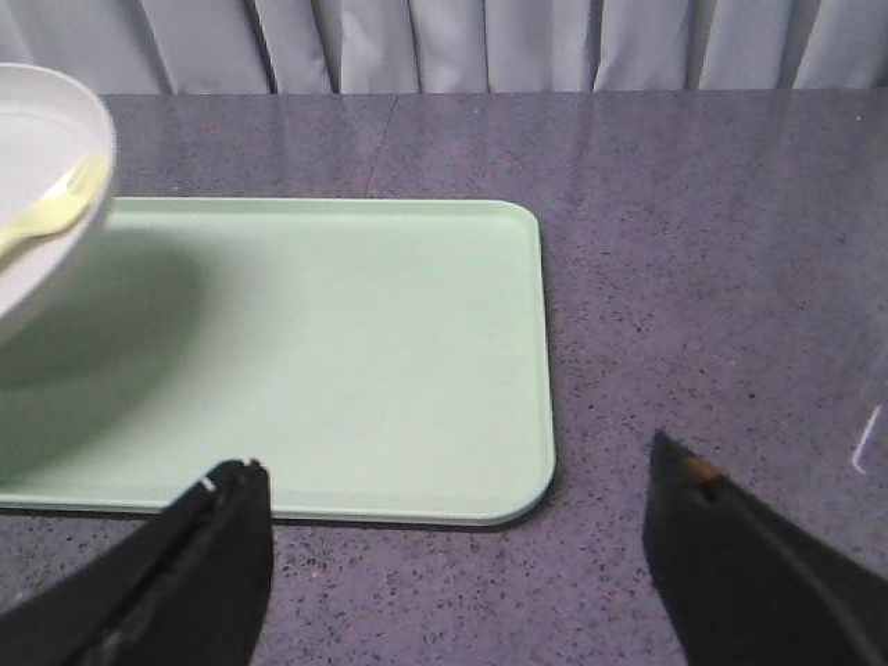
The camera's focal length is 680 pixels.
If I poke the fork at (63, 204) on its right side, will it slide toward the centre of the photo?

no

Would you be wrong to say the fork at (63, 204) is in neither the centre nor the left of the picture?

yes

